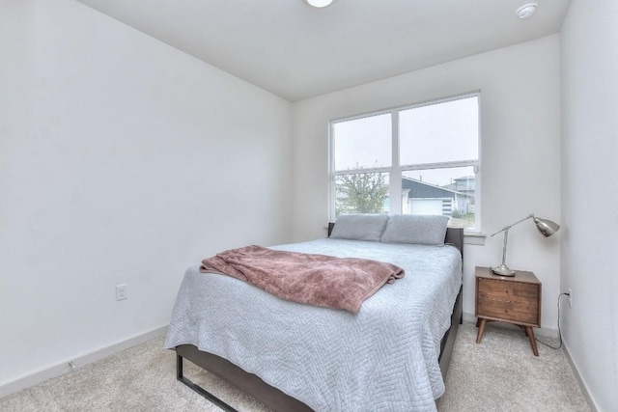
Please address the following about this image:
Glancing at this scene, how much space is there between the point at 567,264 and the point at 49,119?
12.3 ft

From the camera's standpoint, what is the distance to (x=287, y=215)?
151 inches

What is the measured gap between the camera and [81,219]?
195 centimetres

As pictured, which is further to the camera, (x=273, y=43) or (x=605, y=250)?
(x=273, y=43)

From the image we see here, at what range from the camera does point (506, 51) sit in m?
2.53

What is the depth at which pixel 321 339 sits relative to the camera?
113cm

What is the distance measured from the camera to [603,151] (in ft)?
4.62

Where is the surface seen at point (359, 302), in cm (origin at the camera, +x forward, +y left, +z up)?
(110, -20, -38)

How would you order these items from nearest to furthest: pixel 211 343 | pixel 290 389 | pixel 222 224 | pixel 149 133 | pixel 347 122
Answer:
pixel 290 389 < pixel 211 343 < pixel 149 133 < pixel 222 224 < pixel 347 122

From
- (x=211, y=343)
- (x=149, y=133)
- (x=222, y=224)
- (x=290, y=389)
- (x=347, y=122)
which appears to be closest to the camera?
(x=290, y=389)

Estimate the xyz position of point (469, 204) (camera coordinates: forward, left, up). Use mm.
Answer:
(2740, -1568, 19)

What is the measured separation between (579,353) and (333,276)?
1.70m

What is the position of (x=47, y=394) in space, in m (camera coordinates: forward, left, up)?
(1.62, 1.51, -1.09)

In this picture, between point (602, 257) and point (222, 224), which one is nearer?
point (602, 257)

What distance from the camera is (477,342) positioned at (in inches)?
86.3

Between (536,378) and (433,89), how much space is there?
2543 millimetres

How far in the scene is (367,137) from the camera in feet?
11.2

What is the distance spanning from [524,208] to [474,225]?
0.42m

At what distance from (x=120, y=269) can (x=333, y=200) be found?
237 cm

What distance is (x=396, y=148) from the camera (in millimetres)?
3162

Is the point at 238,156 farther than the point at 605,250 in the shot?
Yes

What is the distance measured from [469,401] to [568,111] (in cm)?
211

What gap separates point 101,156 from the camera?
2.05m
